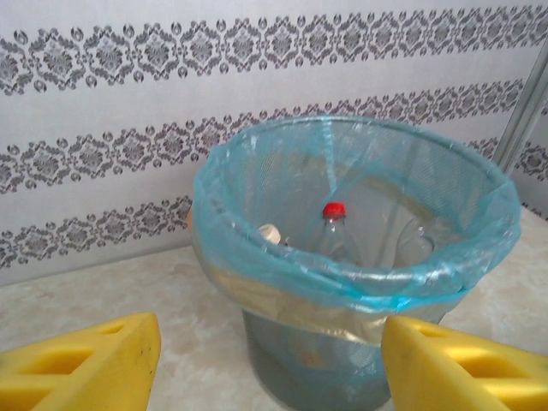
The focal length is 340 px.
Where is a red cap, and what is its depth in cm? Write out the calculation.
Pixel: (334, 209)
Opposite edges: (324, 209), (345, 209)
Apparent span = 345 - 324 = 21 px
Real span ≈ 2.9 cm
Depth = focal length · real span / apparent span = 340 · 2.9 / 21 = 47.0 cm
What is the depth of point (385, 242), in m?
0.46
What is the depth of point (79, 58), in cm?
42.0
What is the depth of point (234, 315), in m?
0.51
